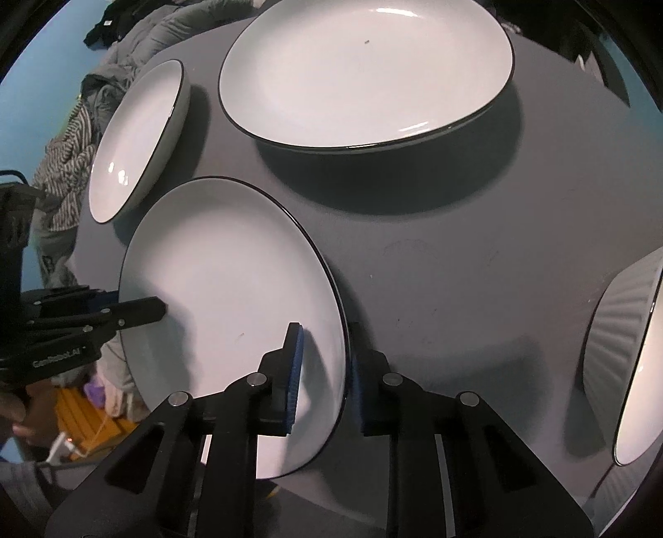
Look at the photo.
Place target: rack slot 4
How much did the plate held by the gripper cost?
Can't tell from the photo
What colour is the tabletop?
Grey
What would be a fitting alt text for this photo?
A black gripper grasps the edge of a dish on a table with other dishes around it.
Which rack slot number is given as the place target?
Slot 4
Looking at this photo, what's the depth of the smaller white bowl-like plate at [137, 140]?
about 19.8 cm
Please give distance of the smaller white bowl-like plate at [137, 140] from the large white plate at [364, 70].
about 24.2 cm
